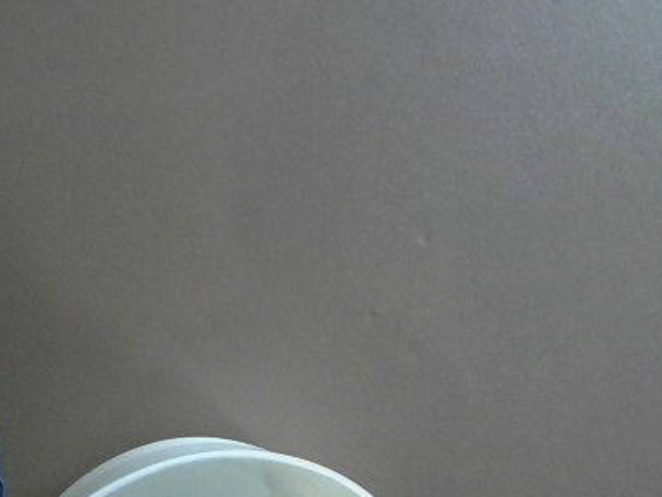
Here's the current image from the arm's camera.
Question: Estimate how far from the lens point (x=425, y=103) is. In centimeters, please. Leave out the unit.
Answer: 24.2

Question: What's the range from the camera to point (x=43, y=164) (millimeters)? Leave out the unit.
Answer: 201

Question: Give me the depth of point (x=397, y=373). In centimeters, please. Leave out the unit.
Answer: 24.6

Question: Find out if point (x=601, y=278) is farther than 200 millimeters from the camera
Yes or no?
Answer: Yes.

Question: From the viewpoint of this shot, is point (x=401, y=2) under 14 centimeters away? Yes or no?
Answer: No.

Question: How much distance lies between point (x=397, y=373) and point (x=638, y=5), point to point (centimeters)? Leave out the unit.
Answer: 15.0

